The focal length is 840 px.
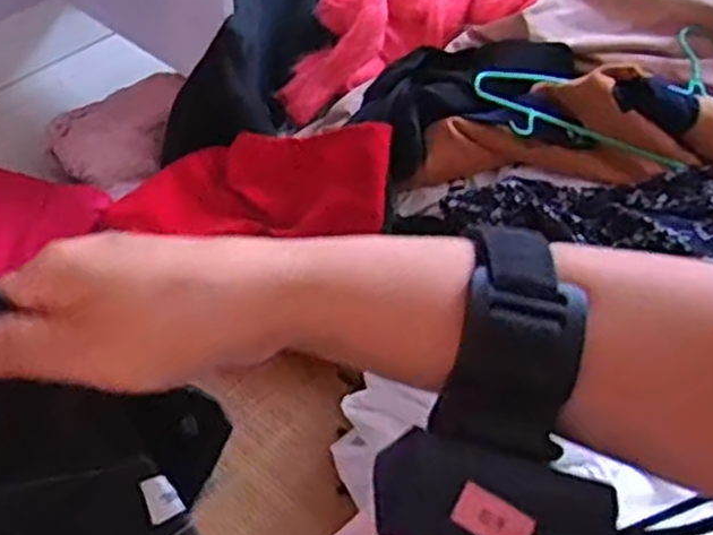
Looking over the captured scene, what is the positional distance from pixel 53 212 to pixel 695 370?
760 mm

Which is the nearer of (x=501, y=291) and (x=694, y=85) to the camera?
(x=501, y=291)

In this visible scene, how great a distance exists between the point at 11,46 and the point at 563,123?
0.892m

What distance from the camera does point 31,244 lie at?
2.854 ft

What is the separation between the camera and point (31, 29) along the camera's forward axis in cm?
123.6

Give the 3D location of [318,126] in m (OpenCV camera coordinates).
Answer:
(-0.048, -0.175, 1.013)

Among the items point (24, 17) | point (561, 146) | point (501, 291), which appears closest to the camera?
point (501, 291)

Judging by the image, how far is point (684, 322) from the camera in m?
0.275

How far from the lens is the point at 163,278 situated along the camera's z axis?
0.874ft

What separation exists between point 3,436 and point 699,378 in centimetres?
22.8

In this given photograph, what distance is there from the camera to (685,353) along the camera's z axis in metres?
0.273

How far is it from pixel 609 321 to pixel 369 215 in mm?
549

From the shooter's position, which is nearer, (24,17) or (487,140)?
(487,140)

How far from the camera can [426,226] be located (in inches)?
33.37

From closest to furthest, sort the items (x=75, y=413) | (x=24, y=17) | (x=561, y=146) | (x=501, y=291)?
(x=501, y=291) < (x=75, y=413) < (x=561, y=146) < (x=24, y=17)

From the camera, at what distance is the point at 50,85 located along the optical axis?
121.8 cm

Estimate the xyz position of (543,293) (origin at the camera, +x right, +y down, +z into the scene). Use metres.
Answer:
(0.056, 0.007, 0.265)

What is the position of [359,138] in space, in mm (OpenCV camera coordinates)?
(1, -131, 835)

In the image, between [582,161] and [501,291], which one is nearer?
[501,291]

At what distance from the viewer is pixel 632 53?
0.898 metres

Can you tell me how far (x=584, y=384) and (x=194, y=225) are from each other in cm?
60.2

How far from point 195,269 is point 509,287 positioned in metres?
0.099

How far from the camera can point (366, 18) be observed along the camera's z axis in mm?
997
